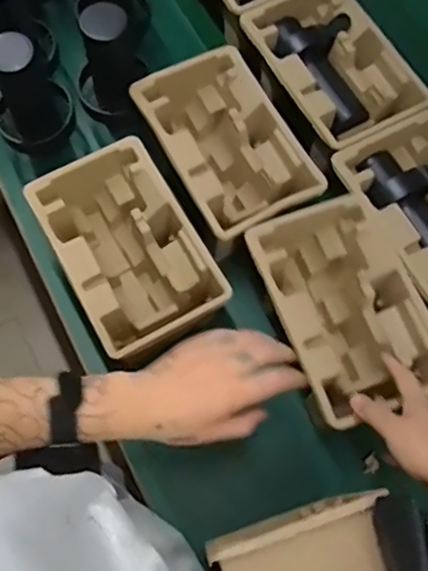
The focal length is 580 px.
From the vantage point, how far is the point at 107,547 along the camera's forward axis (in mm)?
361

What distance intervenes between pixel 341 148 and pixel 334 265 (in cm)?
13.4

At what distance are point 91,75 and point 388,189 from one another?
412 mm

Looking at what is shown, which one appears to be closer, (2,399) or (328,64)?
(2,399)

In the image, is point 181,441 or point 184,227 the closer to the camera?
point 181,441

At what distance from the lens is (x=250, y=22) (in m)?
0.74

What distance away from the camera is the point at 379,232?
2.102 feet

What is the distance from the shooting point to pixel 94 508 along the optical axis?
14.74 inches

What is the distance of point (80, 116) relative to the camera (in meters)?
0.80

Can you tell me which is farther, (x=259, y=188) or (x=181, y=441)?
(x=259, y=188)

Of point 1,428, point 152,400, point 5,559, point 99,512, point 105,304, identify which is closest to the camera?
point 5,559

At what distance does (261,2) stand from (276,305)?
41.0cm

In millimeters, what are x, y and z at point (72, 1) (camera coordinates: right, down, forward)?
(-199, -398, 804)

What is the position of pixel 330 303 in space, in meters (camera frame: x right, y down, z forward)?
(0.136, 0.021, 0.691)

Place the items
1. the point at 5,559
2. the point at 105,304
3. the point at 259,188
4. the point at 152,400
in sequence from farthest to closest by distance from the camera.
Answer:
1. the point at 259,188
2. the point at 105,304
3. the point at 152,400
4. the point at 5,559

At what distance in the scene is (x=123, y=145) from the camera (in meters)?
0.66

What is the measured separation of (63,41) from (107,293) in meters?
0.43

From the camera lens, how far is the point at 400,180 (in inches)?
26.25

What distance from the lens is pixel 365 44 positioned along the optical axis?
2.435 feet

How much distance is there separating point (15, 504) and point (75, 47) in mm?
710

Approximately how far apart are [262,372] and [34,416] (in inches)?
7.45

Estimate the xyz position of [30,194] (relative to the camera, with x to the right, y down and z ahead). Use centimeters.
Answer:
(-20.3, -10.0, 63.3)

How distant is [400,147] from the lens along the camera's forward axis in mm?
729
